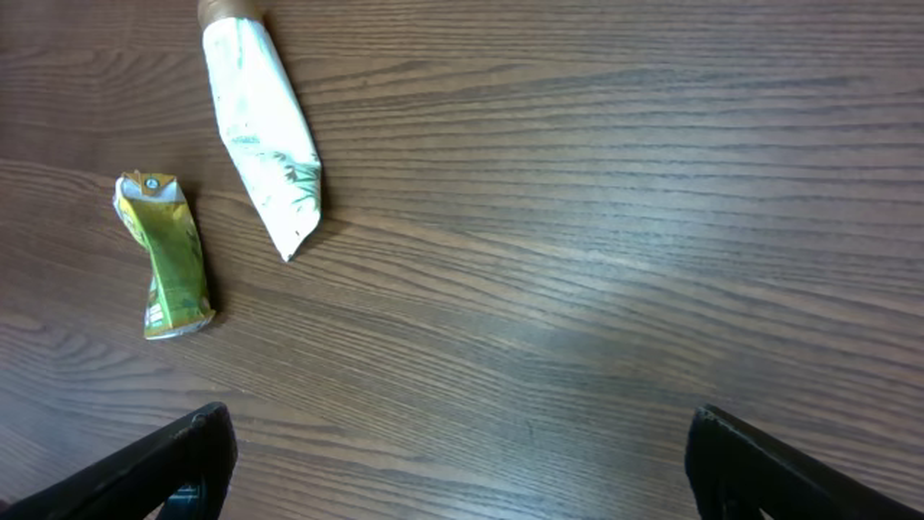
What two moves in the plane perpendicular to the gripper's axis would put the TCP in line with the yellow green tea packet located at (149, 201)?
Shift 10 inches to the left and 2 inches down.
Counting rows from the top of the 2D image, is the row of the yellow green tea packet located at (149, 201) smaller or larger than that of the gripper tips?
The row number is smaller for the yellow green tea packet located at (149, 201).
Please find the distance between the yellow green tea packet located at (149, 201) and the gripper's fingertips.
It's 15 inches.
